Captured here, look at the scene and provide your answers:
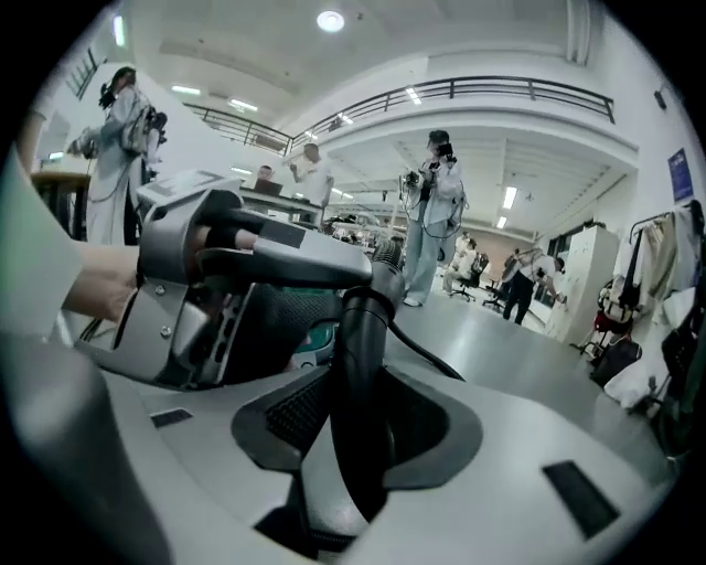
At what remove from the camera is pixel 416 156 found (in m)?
2.70

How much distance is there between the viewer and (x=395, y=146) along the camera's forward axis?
244.6 centimetres

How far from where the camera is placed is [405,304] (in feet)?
4.51

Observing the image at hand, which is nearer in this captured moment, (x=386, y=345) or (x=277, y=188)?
(x=386, y=345)

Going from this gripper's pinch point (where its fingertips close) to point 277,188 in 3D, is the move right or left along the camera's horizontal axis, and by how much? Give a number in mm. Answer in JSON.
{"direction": "left", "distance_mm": 884}

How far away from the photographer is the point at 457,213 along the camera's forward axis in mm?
1208

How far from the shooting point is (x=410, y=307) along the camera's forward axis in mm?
1322

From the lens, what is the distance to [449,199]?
113.6 centimetres

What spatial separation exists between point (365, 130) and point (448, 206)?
2584 millimetres

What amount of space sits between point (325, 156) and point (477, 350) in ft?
14.41

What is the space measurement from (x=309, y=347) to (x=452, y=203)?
56.14 inches

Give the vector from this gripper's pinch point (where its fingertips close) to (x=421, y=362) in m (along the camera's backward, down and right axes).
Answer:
(-0.560, 0.283, 0.288)

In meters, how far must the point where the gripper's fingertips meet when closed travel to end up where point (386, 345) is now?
0.70

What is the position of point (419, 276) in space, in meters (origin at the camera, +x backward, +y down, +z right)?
(-1.351, -0.076, 0.522)

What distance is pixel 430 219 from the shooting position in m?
1.22

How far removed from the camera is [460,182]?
1.10 meters

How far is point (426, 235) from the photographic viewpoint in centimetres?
127.4

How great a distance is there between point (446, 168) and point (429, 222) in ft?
1.54

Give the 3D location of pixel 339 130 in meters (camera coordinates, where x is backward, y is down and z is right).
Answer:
(-2.688, -3.173, -0.375)

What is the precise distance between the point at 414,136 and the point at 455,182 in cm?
184.8

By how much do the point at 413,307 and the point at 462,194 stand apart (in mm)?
1031

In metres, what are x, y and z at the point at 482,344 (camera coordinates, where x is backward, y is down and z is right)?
(-0.883, 0.377, 0.794)

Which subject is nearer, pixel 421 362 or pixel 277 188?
pixel 421 362
